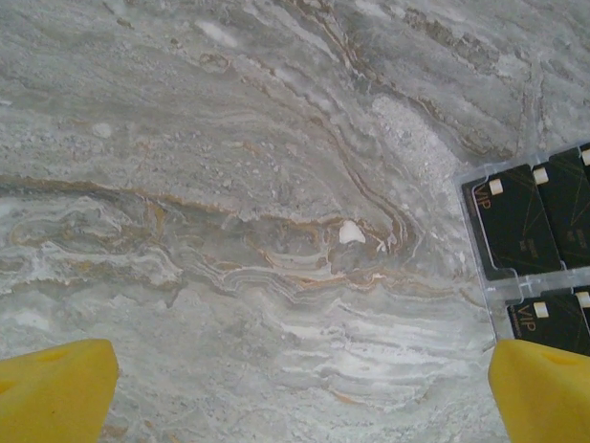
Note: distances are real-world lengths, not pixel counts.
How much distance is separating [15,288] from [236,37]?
22.1cm

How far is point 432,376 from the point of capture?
27.2 cm

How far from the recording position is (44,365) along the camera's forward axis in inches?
2.96

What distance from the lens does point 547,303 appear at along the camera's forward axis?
0.28 meters

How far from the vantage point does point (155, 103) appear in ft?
0.81

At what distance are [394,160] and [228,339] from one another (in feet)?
0.63

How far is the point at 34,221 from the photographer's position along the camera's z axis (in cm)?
20.7

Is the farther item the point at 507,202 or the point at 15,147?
the point at 507,202

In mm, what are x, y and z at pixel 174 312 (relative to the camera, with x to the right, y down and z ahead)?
(-71, 54, 221)

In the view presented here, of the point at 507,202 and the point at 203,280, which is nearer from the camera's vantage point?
the point at 203,280

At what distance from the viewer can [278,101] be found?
28.3 centimetres

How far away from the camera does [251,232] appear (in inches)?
9.85

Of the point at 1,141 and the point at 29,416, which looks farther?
the point at 1,141

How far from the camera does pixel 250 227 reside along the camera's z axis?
251mm

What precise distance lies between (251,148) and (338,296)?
0.12 meters

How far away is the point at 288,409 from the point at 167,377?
0.08 m

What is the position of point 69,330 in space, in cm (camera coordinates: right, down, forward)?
(-12.1, 5.8, 20.0)

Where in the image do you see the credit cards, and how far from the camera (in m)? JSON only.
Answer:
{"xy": [519, 224], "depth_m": 0.293}
